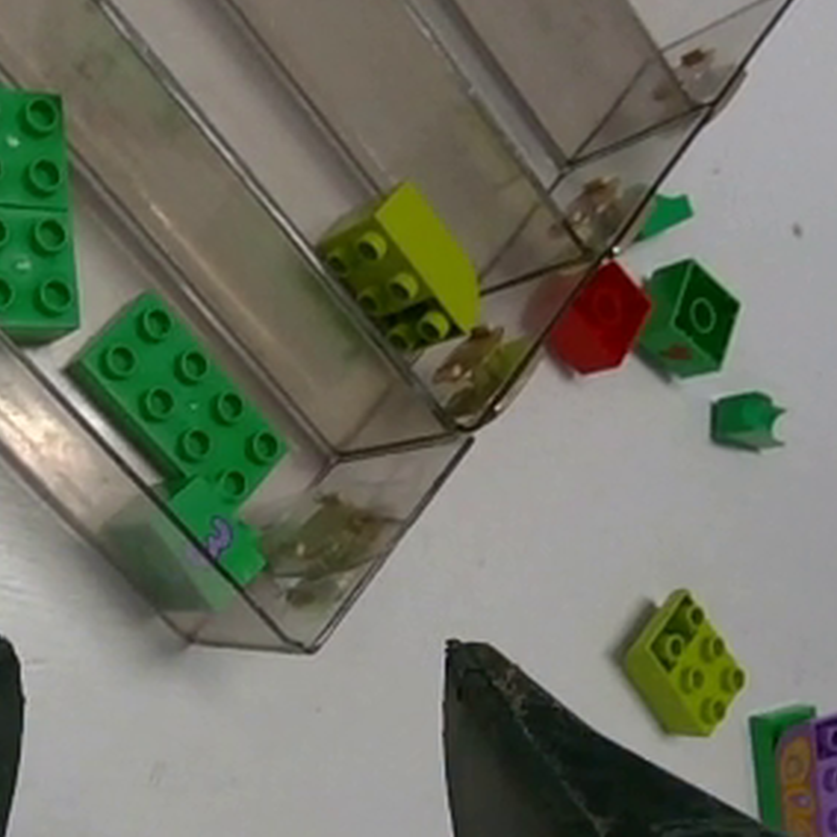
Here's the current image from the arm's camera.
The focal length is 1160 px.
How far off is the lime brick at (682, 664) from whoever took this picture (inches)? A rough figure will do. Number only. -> 17
